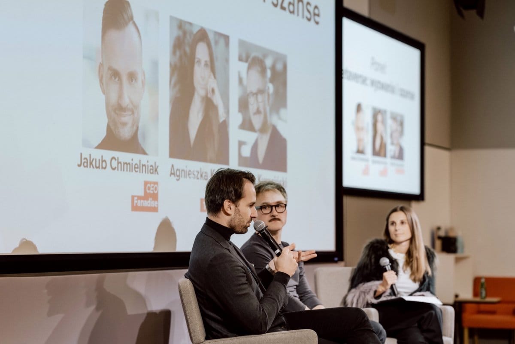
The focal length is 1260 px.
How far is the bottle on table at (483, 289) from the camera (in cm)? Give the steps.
Endpoints: (482, 277), (483, 299)
Actual size ~ 22.4 cm
Size in the image = sqrt((483 - 482)**2 + (299 - 277)**2) = 22 px
Distance = focal length * actual size / size in the image = 1260 * 22.4 / 22 = 1282.9 cm
